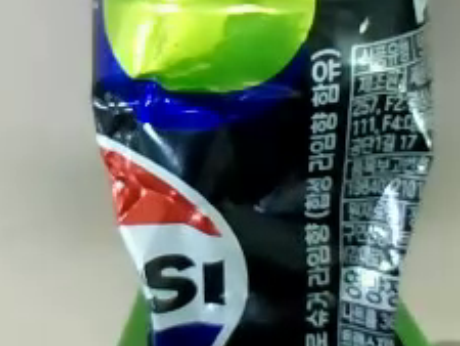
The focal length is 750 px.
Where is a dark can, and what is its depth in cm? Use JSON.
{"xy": [264, 103], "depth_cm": 9.6}
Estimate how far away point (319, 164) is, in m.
0.100
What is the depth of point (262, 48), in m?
0.094
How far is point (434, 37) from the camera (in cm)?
18.0
